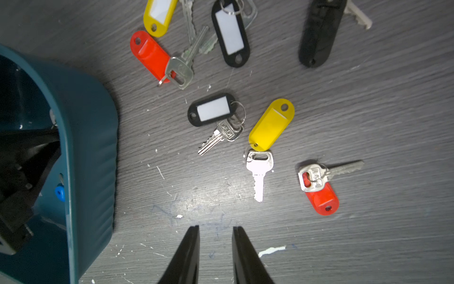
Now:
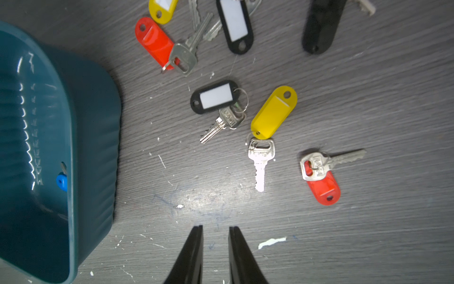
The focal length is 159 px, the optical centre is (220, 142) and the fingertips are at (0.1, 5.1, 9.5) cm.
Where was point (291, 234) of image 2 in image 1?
[291, 243]
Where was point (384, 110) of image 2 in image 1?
[381, 122]
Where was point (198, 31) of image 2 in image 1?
[194, 45]
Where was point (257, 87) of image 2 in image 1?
[255, 100]
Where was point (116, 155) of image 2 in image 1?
[115, 167]
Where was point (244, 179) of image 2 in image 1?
[243, 190]
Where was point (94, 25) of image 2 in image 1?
[89, 38]
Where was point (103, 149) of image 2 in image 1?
[102, 162]
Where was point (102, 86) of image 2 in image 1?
[98, 101]
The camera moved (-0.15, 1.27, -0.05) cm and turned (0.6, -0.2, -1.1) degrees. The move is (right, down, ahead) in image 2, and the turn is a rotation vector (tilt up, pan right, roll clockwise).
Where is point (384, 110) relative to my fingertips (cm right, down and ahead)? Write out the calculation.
Match in image 1: (381, 122)
Lens distortion: small
Corrected for the turn = (381, 122) rotated by (-0.6, 0.2, 1.1) degrees = (382, 127)
Parallax in y = 127 − 110 = 17 px
Pixels from centre = 127 − 142 = -15 px
Depth = (focal length × move down − pixels from centre × move ahead) / parallax = (159 × 1.27 − (-15) × (-0.05)) / 17 = (201.93 − 0.75) / 17 = 201.18 / 17 = 11.8 cm
Right of the camera ≈ 12.2 cm
Down from the camera ≈ -2.2 cm
Offset = (right, down, depth) − fingertips = (12.2, -2.2, 11.8) − (0.1, 5.1, 9.5) = (12.1, -7.3, 2.3) cm
Between the fingers? no
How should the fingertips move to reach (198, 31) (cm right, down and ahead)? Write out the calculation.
Match in image 1: (194, 45)
Lens distortion: small, but non-square pixels can throw off triangulation
Depth by eye ≈ 14.0 cm
Right of the camera ≈ -1.9 cm
Down from the camera ≈ -9.1 cm
Offset = (right, down, depth) − fingertips = (-1.9, -9.1, 14.0) − (0.1, 5.1, 9.5) = (-2.0, -14.2, 4.5) cm
Between the fingers? no
